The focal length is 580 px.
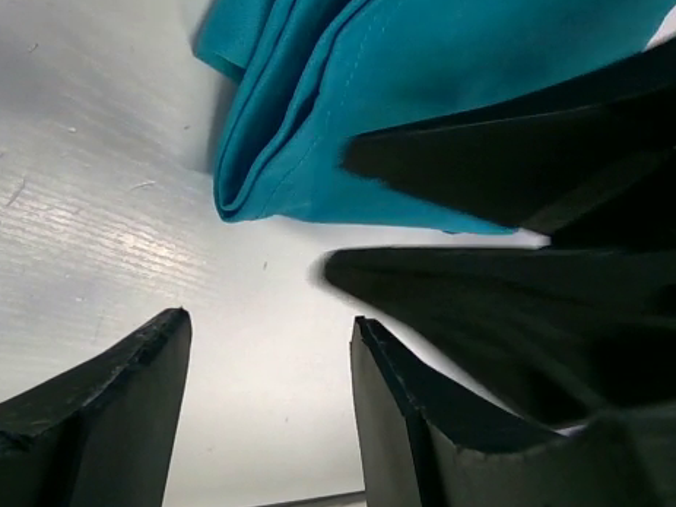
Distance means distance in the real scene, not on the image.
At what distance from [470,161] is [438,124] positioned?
1.5cm

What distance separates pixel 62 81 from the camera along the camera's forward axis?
15.5 centimetres

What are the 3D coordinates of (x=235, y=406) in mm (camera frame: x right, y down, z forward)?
(-54, 81, 297)

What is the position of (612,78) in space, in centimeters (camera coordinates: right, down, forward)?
(7.4, -4.7, 16.0)

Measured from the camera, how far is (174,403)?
13.3cm

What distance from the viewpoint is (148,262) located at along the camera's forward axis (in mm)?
209

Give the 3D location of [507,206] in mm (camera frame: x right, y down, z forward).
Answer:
(53, -15, 186)

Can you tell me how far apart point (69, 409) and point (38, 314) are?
0.433 feet

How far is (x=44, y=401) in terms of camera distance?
8.2cm

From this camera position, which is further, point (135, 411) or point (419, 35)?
point (419, 35)

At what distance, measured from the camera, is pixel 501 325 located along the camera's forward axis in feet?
0.49

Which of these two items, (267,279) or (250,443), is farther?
(250,443)

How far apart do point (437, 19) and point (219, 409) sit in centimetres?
20.7

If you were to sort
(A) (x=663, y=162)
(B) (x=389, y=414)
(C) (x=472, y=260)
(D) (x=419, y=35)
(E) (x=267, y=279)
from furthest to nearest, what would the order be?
(E) (x=267, y=279), (D) (x=419, y=35), (A) (x=663, y=162), (C) (x=472, y=260), (B) (x=389, y=414)

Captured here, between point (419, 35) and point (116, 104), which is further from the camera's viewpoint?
point (419, 35)

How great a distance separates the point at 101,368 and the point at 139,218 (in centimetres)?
10.8

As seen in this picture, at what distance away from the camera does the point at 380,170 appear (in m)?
0.18

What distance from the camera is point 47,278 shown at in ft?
0.61

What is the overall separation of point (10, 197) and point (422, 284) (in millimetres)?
123

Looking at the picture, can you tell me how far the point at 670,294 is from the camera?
124 mm

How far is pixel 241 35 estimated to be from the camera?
0.584 feet

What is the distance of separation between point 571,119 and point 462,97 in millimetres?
75

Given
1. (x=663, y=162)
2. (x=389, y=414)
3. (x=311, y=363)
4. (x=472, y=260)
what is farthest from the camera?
(x=311, y=363)
